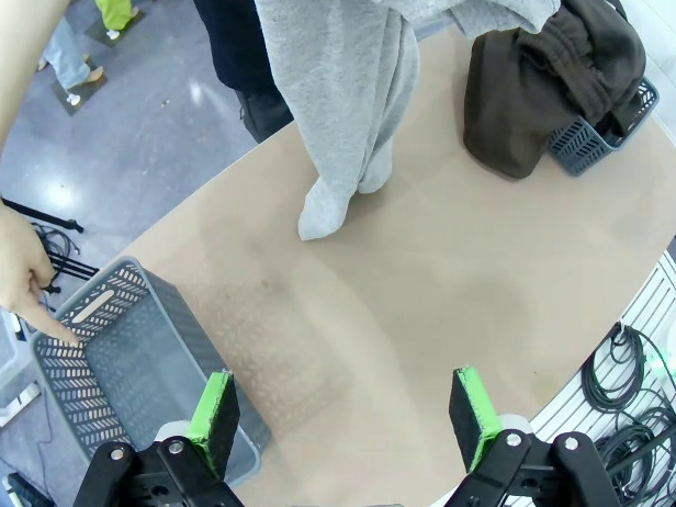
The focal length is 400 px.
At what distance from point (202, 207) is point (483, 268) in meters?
0.436

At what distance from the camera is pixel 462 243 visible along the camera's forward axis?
56.7 cm

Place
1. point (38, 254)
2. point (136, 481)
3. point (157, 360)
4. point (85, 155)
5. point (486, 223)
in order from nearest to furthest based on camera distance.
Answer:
1. point (136, 481)
2. point (38, 254)
3. point (157, 360)
4. point (486, 223)
5. point (85, 155)

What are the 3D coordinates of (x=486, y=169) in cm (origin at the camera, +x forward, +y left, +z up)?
(59.4, -23.7, 13.4)

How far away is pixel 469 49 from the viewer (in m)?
0.652

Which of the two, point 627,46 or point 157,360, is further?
point 157,360

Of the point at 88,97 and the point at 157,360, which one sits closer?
the point at 157,360

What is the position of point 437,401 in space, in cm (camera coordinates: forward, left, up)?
(51.9, -13.9, -20.7)

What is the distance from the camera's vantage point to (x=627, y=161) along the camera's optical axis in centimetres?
59.6

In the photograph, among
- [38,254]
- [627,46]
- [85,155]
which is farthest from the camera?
[85,155]

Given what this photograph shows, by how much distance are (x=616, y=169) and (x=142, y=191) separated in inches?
65.46

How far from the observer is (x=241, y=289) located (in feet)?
1.840

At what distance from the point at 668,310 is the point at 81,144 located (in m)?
2.329

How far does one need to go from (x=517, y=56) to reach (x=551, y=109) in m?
0.087

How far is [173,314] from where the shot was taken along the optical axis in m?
0.472

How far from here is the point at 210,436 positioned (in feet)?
0.342

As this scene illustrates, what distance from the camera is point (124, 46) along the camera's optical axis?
1.766 metres

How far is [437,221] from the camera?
0.576 m

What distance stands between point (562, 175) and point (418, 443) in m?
0.488

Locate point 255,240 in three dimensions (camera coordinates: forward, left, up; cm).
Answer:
(57.6, 12.2, 1.9)

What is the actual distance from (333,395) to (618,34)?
638mm

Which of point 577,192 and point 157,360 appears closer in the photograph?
point 157,360

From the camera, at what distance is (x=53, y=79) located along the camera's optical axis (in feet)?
5.747
